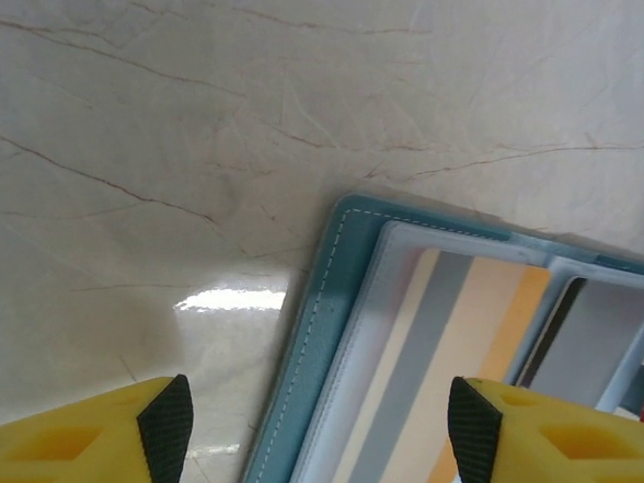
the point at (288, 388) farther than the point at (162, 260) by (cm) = 2
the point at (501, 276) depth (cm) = 13
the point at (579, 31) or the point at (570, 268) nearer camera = point at (579, 31)
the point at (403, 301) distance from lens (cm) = 12
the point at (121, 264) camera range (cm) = 9
